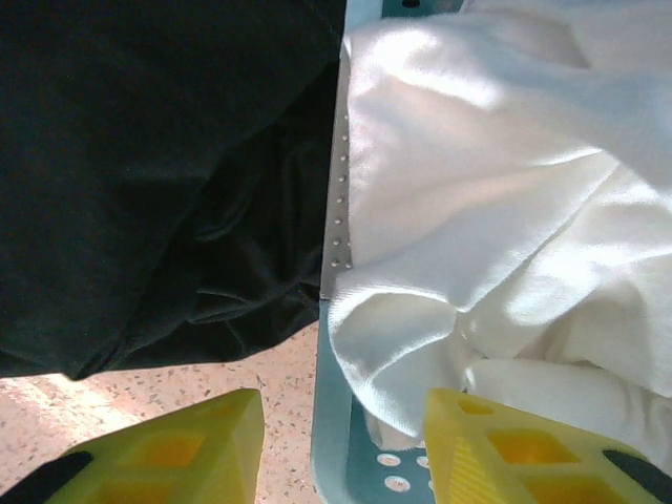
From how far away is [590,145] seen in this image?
0.228ft

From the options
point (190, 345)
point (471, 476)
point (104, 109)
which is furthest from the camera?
point (190, 345)

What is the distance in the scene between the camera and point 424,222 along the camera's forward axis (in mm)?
91

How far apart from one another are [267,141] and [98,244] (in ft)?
0.232

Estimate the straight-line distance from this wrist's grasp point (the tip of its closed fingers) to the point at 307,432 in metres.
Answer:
0.120

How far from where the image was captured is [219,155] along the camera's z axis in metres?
0.128

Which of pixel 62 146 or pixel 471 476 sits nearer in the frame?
pixel 471 476

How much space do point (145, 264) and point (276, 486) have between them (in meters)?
0.134

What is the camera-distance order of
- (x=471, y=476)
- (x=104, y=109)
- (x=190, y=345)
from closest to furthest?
(x=471, y=476)
(x=104, y=109)
(x=190, y=345)

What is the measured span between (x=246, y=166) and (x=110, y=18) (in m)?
0.061

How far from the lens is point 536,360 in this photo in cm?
11.5

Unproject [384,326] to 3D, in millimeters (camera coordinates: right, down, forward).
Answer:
(11, 17, 99)

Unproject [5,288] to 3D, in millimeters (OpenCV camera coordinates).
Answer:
(-106, 10, 130)

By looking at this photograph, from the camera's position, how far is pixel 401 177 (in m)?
0.093

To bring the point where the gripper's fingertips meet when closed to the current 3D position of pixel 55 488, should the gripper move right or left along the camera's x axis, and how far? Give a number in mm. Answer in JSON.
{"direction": "left", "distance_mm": 40}

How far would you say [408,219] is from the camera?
0.093 m

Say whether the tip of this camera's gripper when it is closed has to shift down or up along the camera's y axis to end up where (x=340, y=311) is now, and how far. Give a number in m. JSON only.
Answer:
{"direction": "up", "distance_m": 0.021}

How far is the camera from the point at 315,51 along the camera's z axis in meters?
0.129

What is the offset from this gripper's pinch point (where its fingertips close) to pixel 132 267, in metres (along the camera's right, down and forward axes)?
(-0.064, -0.031, 0.033)

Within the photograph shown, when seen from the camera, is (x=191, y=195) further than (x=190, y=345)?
No

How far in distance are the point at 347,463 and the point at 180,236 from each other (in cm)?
9.4

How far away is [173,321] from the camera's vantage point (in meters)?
0.151

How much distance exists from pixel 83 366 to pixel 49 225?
48 millimetres

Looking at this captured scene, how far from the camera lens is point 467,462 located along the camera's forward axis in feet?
0.212

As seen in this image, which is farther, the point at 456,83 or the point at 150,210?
the point at 150,210

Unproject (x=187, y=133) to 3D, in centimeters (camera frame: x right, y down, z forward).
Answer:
(-4.4, -3.6, 12.0)

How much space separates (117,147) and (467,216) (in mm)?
97
